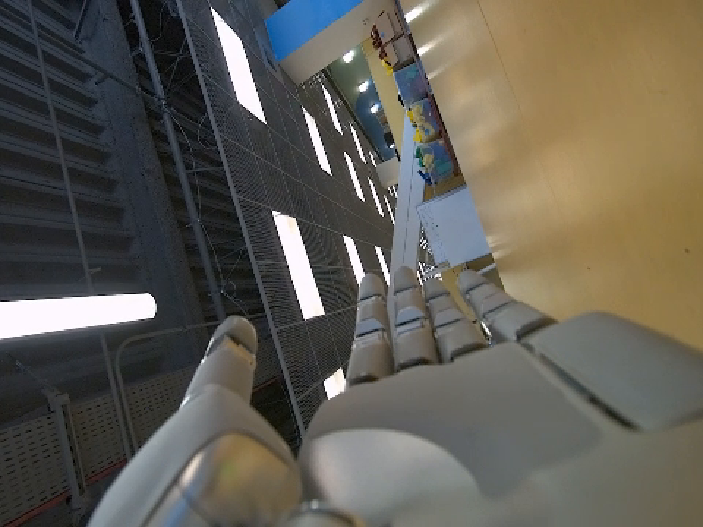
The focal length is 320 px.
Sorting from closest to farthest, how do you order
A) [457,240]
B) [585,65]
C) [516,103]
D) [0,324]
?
[585,65] < [516,103] < [0,324] < [457,240]

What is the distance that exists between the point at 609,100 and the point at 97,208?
132.52 inches

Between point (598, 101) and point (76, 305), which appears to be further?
point (76, 305)

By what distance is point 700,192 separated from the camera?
0.22 metres

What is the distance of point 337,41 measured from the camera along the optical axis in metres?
5.59

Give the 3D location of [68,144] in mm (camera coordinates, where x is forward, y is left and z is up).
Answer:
(2595, 2399, 925)

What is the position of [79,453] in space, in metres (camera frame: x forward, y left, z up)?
(1.303, 1.204, -0.772)

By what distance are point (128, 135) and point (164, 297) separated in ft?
4.96

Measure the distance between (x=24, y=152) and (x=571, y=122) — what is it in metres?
3.28

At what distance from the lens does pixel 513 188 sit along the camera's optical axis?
630mm

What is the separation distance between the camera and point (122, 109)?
3031mm

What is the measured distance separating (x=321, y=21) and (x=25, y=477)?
234.85 inches

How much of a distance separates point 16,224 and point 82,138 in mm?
1061

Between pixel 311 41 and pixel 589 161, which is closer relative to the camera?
pixel 589 161

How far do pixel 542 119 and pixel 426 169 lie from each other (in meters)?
4.47

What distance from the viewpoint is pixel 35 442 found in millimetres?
1201

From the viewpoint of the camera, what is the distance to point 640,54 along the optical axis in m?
0.23

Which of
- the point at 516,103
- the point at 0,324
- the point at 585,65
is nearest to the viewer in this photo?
the point at 585,65

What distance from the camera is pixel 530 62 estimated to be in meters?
0.39

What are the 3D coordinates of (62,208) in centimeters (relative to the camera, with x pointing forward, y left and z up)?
(233.8, 223.0, 38.7)

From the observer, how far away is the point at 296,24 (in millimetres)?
5334

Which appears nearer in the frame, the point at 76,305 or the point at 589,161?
the point at 589,161

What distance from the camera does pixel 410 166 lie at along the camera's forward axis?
17.184ft
